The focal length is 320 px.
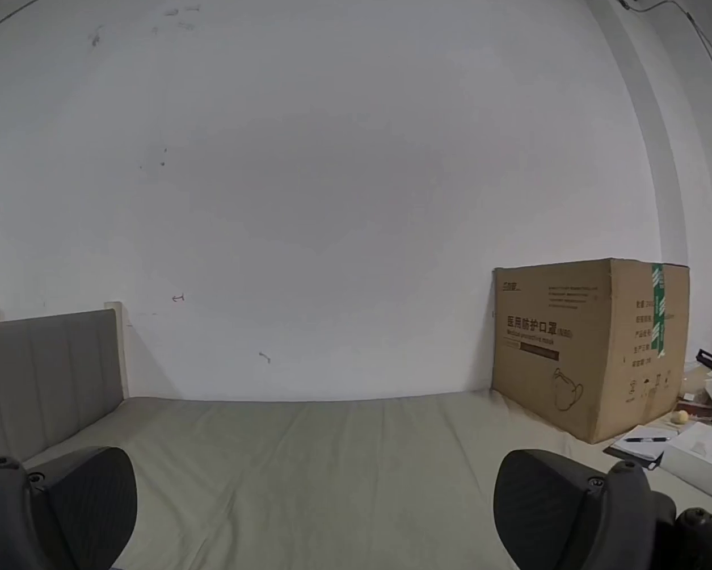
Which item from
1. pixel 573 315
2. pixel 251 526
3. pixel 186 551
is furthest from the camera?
pixel 573 315

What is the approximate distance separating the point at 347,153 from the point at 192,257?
721 mm

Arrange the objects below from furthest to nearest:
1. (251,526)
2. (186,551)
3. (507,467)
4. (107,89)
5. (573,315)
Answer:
(107,89), (573,315), (251,526), (186,551), (507,467)

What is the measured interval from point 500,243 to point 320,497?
1.163 metres

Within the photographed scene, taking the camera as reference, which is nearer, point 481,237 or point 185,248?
point 185,248

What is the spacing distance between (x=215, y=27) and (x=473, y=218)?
1.486 meters

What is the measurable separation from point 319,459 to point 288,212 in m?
0.849

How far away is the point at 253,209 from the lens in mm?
1143

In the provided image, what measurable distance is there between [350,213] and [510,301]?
2.297 feet

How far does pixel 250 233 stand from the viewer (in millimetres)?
1141

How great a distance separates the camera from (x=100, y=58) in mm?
1029

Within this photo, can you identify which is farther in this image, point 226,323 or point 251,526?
point 226,323

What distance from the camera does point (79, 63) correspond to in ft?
3.299

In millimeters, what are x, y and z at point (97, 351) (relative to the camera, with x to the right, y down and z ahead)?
(-881, 227, 847)

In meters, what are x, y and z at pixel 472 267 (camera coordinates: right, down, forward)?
(0.476, -0.074, 1.264)

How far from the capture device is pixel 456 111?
1260 millimetres

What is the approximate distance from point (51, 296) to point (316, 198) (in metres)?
1.264

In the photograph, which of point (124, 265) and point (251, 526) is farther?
point (124, 265)

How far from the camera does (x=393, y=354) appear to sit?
3.981ft

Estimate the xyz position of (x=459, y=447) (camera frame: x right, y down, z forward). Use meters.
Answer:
(0.281, 0.417, 0.751)

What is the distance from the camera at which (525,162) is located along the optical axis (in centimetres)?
130.3

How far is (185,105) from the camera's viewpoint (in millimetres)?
1102

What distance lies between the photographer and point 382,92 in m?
1.217
